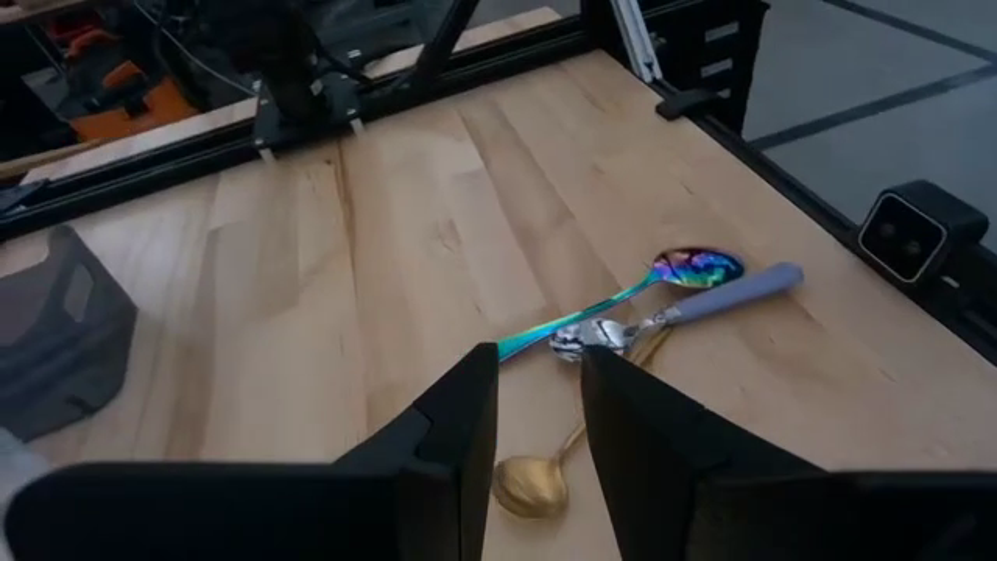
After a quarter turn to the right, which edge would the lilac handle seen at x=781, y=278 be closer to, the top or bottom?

bottom

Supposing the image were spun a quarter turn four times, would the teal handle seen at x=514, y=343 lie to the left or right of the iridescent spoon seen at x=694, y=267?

left

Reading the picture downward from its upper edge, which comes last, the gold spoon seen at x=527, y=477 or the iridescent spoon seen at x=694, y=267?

the gold spoon

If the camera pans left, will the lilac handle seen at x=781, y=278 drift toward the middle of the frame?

no

